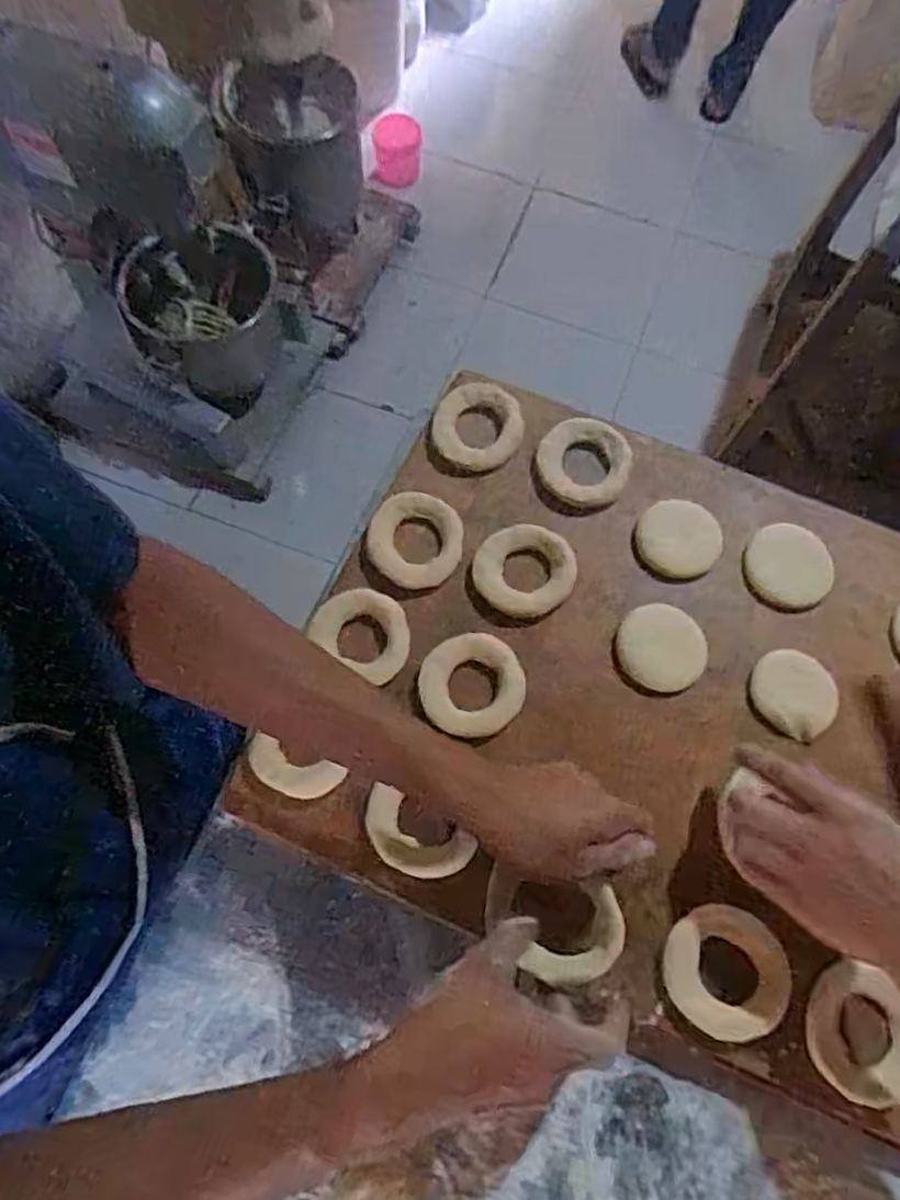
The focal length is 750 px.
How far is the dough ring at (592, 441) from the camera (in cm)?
60.6
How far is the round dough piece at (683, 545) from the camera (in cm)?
59.6
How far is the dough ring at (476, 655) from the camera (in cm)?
54.6
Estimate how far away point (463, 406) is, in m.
0.61
